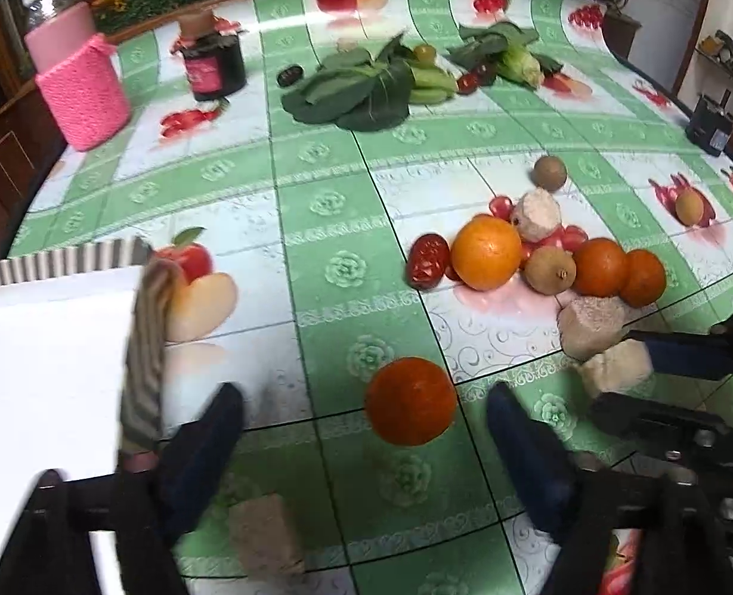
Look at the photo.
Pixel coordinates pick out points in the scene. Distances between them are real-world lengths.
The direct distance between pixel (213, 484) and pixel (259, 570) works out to 0.039 m.
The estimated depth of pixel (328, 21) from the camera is 0.361 m.
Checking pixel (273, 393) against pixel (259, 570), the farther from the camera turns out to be pixel (273, 393).
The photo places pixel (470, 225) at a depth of 0.157 m.
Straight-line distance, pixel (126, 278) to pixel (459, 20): 0.490 m.
